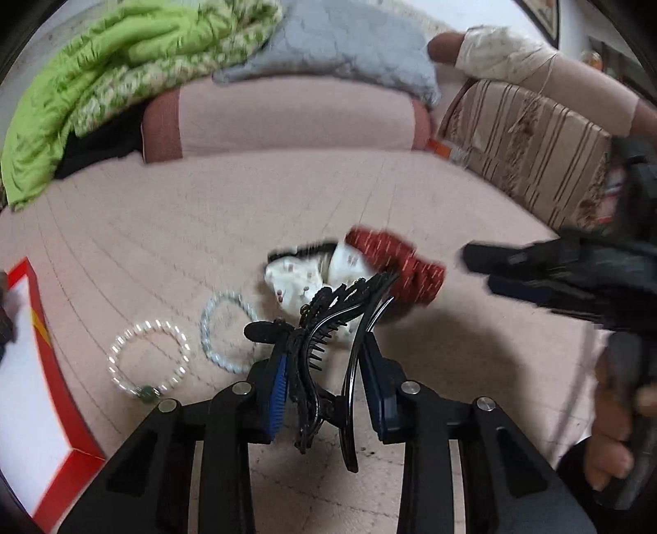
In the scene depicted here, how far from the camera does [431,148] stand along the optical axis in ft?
2.193

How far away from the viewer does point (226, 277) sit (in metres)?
0.205

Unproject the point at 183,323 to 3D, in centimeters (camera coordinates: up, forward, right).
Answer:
(-3.7, 16.4, -10.7)

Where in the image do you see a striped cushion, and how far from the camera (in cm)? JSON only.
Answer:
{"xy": [525, 147], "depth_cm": 44.7}

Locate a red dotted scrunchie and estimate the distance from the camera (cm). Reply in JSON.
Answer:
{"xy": [396, 265], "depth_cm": 17.0}

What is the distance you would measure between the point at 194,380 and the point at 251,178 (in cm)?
30.9

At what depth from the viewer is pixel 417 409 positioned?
63 mm

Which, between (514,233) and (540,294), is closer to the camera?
(540,294)

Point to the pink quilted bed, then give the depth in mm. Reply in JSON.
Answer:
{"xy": [164, 230], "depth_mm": 240}

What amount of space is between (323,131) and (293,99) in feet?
0.361

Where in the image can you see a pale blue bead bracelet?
(225,329)

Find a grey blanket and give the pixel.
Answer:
(341, 36)

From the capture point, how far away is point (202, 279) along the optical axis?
19.8 cm

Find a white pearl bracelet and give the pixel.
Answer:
[150, 362]

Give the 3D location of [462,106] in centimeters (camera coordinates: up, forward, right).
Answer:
(52.9, 57.9, 42.7)

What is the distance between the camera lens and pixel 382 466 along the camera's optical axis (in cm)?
10.9

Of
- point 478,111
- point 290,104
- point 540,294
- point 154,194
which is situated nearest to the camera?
point 540,294

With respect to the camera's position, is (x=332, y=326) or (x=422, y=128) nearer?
(x=332, y=326)

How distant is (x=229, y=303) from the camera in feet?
0.611

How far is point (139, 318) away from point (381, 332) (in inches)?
7.57

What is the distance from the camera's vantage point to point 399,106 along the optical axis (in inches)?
23.02

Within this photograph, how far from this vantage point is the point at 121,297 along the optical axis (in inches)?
6.54

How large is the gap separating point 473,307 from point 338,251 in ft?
0.489
